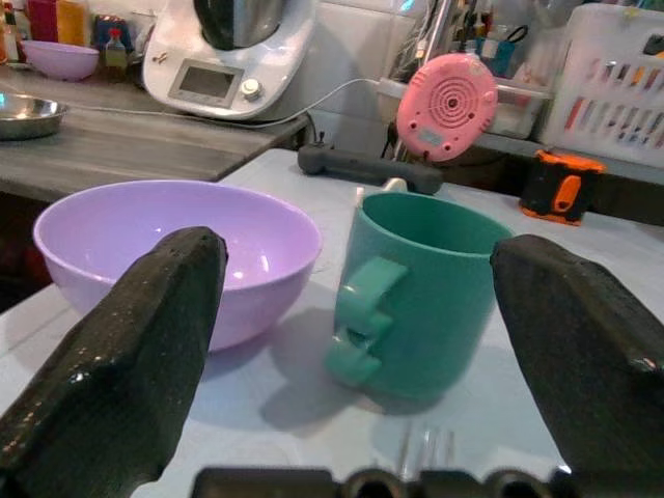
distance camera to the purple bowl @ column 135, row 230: 25.7 cm.
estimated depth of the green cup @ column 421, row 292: 17.9 cm.
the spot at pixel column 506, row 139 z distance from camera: 65.5 cm.
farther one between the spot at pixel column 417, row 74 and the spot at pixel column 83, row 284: The spot at pixel column 417, row 74.
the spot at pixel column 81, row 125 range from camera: 61.6 cm.
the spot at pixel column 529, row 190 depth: 58.6 cm.
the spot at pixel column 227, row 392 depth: 20.5 cm.
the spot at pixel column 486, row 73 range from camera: 59.1 cm.
